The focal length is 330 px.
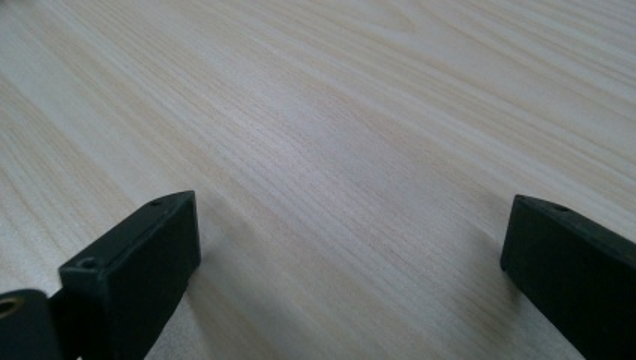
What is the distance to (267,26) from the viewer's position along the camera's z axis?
148mm

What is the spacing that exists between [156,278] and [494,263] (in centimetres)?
9.2

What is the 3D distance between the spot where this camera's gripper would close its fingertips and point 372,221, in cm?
1.4

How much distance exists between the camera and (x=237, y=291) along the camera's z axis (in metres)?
0.095

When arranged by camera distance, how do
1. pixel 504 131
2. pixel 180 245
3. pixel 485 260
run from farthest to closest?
pixel 504 131, pixel 485 260, pixel 180 245

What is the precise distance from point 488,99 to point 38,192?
6.55 inches

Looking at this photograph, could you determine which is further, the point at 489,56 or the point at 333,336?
the point at 489,56

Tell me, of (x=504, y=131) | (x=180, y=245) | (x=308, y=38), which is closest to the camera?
(x=180, y=245)

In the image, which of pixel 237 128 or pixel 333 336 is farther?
pixel 237 128

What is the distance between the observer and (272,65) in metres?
0.136

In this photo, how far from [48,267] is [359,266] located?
94mm

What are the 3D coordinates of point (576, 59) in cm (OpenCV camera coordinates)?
(11.1, -5.1, 13.8)

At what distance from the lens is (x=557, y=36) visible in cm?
14.4

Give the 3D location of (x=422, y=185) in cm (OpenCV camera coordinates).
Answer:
(3.5, 0.2, 11.1)

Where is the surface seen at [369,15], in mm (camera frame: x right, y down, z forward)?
(24, -76, 151)

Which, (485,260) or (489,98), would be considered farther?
(489,98)

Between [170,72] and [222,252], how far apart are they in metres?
0.082

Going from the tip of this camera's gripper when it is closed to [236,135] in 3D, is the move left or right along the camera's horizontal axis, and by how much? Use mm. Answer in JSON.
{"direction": "left", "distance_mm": 39}

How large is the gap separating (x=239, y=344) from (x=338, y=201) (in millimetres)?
51

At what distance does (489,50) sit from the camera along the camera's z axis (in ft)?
0.461

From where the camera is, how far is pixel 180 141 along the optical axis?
0.118 metres

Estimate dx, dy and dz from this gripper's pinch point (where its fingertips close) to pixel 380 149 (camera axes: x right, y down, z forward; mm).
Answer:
(14, -17, 5)

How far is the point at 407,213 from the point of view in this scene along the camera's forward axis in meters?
0.106

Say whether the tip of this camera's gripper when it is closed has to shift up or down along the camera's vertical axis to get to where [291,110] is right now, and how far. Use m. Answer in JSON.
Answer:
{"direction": "up", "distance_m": 0.033}

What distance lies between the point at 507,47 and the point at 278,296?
0.459 ft

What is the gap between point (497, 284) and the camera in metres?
0.095

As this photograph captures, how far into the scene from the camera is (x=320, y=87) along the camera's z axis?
130 mm
